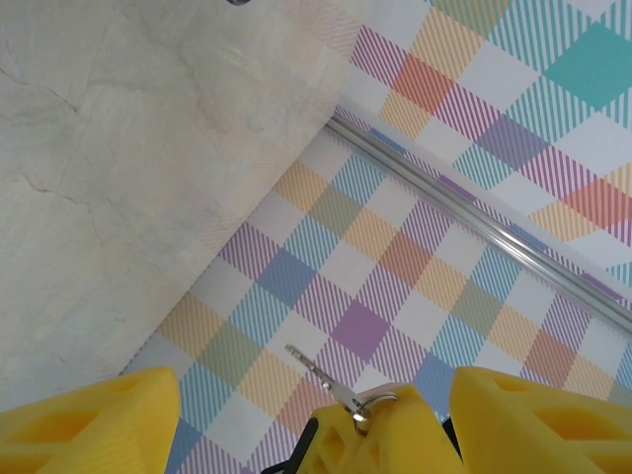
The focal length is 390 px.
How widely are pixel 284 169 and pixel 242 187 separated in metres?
0.18

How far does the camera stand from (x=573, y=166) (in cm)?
60.5

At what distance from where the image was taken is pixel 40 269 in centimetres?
27.1

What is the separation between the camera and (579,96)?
0.51m

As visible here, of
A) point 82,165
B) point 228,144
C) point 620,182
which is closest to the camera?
point 82,165

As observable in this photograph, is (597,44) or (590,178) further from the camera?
(590,178)

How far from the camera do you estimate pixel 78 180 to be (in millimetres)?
249

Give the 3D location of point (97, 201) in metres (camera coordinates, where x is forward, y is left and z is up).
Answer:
(0.281, 0.155, 0.027)

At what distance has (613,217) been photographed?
63.8cm

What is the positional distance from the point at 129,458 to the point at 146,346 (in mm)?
689

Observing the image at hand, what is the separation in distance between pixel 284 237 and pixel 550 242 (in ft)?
1.76

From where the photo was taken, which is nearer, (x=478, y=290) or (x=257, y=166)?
(x=257, y=166)

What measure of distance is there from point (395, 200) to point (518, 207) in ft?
0.79

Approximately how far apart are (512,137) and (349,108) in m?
0.32

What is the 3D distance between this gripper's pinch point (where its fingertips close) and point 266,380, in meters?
0.65

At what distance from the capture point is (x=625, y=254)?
68.5 cm

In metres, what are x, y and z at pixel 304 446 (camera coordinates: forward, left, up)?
(0.143, 0.002, -0.078)

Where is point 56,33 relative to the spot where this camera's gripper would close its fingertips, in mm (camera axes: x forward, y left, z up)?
(83, 117, 129)

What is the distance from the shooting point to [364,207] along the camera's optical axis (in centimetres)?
83.1

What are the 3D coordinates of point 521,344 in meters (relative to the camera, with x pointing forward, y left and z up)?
(0.781, -0.430, -0.215)

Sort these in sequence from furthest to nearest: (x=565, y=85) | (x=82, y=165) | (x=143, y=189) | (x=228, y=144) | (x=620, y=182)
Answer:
(x=620, y=182) > (x=565, y=85) > (x=228, y=144) > (x=143, y=189) > (x=82, y=165)

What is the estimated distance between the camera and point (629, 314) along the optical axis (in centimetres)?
80.4

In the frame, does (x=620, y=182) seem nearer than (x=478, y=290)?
Yes

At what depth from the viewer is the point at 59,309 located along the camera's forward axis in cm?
32.9

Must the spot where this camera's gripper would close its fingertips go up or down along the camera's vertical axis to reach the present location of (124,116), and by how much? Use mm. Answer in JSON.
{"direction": "up", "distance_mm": 115}

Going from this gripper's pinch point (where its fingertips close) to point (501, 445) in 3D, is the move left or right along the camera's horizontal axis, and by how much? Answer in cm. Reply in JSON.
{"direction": "right", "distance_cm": 3.4}

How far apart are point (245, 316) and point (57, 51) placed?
1.957 feet
